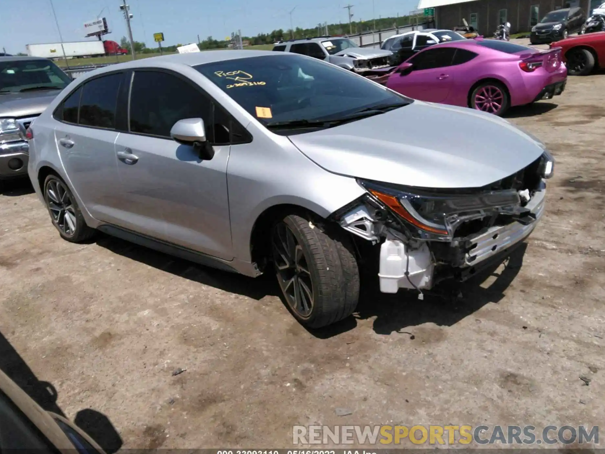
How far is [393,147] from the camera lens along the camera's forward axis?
9.85 feet

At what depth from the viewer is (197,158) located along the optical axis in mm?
3510

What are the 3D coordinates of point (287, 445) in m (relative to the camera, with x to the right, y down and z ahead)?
(-0.07, 1.06, 2.52)

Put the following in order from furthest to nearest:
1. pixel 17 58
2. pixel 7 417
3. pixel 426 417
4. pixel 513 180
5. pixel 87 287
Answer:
pixel 17 58 → pixel 87 287 → pixel 513 180 → pixel 426 417 → pixel 7 417

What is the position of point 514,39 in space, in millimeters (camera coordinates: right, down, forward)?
(13933, -12334, 34015)

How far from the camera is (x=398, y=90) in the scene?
10548 millimetres

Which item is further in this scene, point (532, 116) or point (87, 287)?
point (532, 116)

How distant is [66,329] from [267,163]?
1.97m

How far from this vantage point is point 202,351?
331cm

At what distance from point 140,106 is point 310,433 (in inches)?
109

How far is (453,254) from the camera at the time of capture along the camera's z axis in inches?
110

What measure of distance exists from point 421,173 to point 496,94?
732 centimetres

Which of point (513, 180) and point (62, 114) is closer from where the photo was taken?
point (513, 180)

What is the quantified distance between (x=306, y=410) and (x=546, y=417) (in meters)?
1.18

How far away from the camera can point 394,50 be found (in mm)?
18109

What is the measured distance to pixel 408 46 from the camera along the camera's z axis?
18.2 metres

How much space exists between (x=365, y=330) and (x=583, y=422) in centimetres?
129

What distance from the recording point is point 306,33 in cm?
6175

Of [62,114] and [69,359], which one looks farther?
[62,114]

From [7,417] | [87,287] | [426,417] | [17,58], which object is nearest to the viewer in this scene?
[7,417]

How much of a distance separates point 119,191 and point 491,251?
2907mm

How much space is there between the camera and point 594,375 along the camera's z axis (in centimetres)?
273

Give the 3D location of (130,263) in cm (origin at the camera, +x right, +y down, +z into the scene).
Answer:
(-159, 33, 476)
